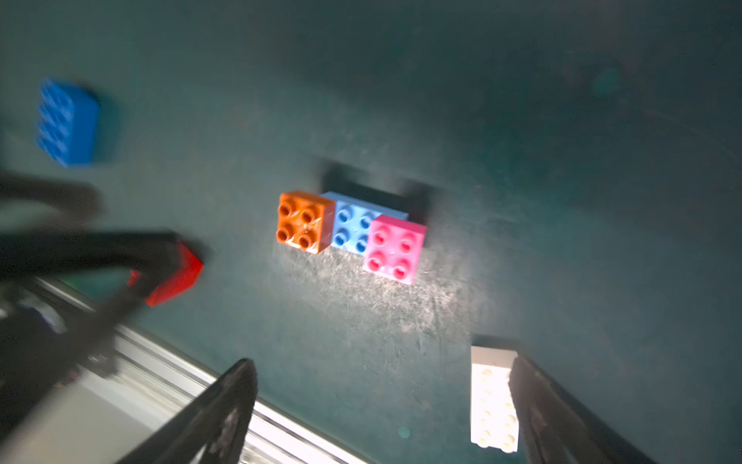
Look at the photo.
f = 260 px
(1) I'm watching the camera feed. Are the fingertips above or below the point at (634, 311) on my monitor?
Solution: Below.
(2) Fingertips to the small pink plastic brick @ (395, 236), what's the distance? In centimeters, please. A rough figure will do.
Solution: 8 cm.
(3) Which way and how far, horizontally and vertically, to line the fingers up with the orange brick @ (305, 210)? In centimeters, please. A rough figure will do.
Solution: Left by 4 cm, then up by 2 cm.
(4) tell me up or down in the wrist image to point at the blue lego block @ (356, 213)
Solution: Up.
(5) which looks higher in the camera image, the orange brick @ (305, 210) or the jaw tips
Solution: The orange brick @ (305, 210).
